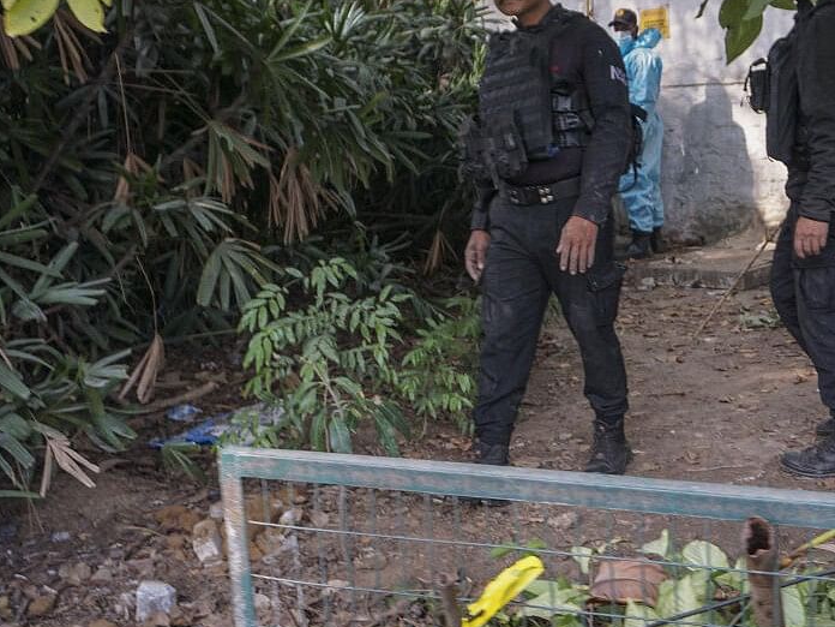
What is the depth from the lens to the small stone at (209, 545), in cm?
308.6
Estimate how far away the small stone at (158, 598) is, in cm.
278.9
